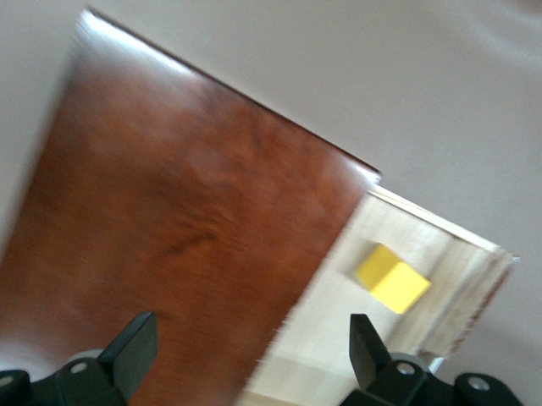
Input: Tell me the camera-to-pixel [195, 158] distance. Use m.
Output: Around 0.27 metres
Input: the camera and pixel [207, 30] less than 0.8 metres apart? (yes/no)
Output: Yes
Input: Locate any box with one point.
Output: [187, 211]
